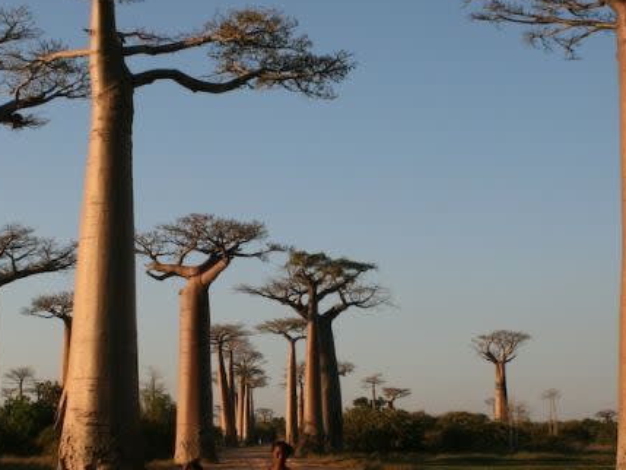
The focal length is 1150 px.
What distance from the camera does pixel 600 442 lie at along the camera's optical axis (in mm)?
59829

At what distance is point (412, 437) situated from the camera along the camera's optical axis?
44.6 metres

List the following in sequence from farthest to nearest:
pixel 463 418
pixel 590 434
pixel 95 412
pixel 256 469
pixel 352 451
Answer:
pixel 590 434, pixel 463 418, pixel 352 451, pixel 256 469, pixel 95 412

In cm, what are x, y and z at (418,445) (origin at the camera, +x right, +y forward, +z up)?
(396, 4483, -803)

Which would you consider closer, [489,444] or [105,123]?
[105,123]

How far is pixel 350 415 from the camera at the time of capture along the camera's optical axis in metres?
47.2

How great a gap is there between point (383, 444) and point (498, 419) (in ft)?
33.8

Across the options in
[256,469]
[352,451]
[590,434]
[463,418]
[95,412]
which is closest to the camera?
[95,412]

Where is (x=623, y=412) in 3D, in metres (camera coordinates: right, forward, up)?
(3.71, 14.29, -2.12)

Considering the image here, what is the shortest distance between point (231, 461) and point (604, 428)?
4063cm

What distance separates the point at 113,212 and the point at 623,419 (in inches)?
297

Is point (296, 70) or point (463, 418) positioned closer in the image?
point (296, 70)

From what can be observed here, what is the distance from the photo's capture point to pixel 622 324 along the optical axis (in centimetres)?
1445

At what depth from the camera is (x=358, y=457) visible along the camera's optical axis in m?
35.3

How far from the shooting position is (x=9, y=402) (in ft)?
100

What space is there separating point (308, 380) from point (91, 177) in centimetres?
2471

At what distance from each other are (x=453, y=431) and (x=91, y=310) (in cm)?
3329

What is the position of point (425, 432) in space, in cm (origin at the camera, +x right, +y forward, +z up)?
(447, 4729, -794)

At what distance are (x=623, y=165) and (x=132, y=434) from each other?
7.79m

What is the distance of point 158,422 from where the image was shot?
3275 centimetres

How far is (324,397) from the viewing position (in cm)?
4082

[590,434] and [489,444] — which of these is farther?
[590,434]

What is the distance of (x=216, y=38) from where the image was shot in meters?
18.4
